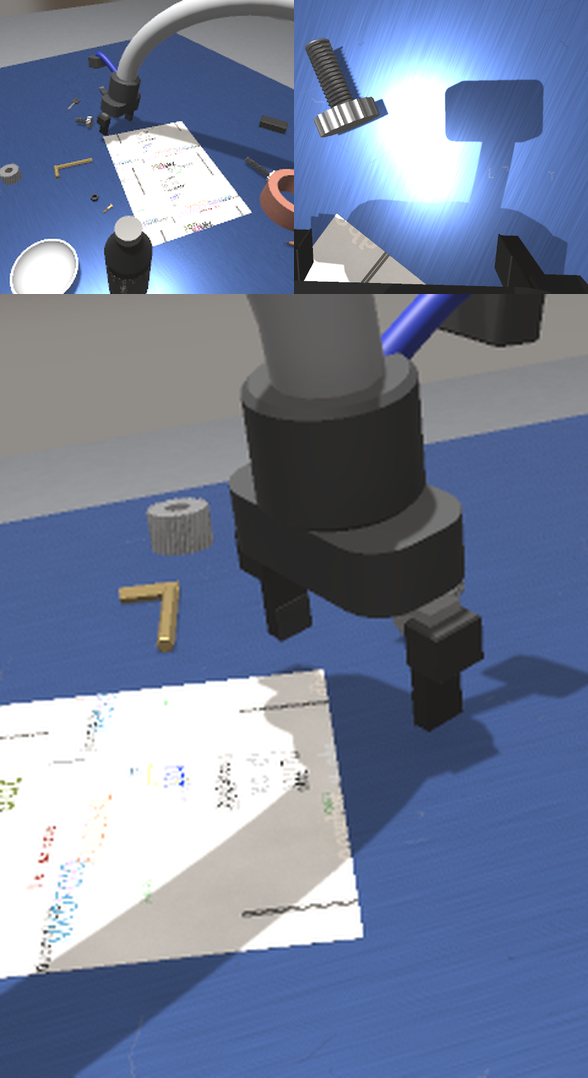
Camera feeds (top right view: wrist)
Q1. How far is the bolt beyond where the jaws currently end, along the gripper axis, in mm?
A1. About 8 mm.

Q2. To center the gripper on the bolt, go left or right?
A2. Left.

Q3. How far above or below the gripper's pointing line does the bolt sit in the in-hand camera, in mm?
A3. 72 mm up.

